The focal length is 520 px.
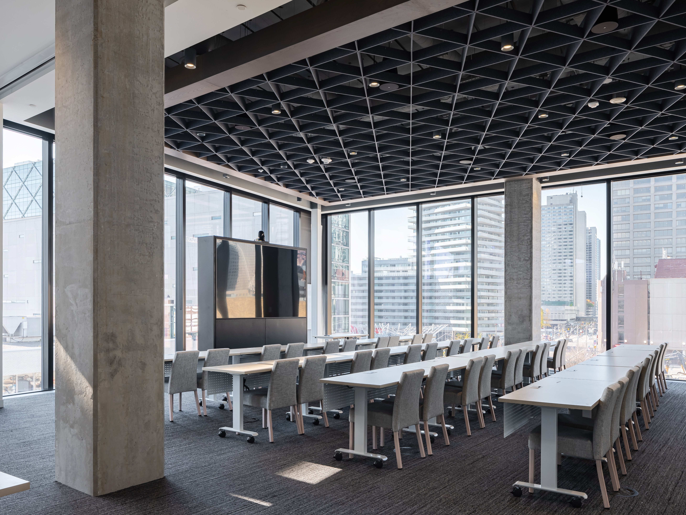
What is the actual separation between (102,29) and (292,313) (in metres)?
8.33

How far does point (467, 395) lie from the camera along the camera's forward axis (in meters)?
6.05

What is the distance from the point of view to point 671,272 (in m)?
10.5

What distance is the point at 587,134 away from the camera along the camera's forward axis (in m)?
8.42

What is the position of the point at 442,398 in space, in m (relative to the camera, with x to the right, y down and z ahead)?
(1.05, 1.49, 5.42)

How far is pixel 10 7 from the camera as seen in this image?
5138mm

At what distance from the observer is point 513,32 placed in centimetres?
544

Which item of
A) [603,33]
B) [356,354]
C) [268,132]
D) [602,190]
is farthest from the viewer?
[602,190]

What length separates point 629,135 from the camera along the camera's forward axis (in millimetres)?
8520

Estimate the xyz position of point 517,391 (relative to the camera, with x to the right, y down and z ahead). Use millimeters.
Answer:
(1521, 1166, 4456)

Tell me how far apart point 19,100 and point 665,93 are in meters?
8.71

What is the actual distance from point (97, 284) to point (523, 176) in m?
9.72

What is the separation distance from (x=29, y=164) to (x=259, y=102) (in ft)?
13.4

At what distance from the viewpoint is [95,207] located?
3.95 meters

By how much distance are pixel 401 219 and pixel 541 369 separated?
6.71m

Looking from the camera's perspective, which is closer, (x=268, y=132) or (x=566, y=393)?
(x=566, y=393)

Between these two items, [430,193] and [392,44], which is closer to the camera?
[392,44]

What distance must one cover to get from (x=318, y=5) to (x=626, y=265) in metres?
9.07

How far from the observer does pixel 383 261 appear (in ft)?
47.3

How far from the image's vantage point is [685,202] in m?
10.5

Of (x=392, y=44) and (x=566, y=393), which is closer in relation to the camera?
(x=566, y=393)

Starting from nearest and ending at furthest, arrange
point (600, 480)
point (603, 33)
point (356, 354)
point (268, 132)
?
1. point (600, 480)
2. point (603, 33)
3. point (356, 354)
4. point (268, 132)

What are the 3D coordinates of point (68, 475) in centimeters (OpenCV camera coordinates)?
(-214, 170, 408)
